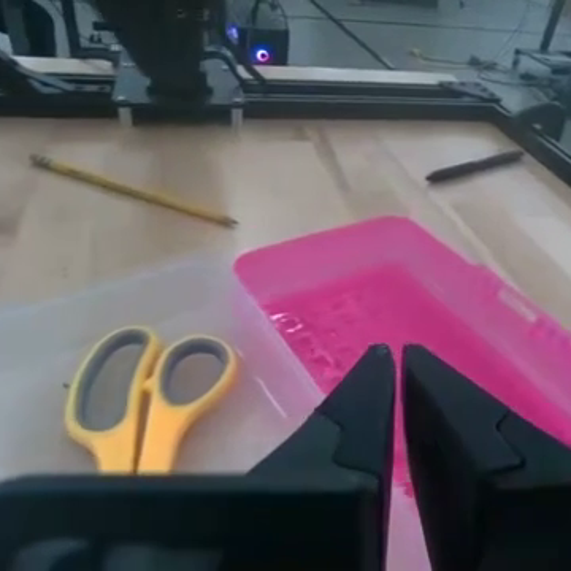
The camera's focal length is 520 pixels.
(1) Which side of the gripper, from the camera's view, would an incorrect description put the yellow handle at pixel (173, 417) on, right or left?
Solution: Right.
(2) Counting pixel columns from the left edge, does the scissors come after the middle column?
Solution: No.
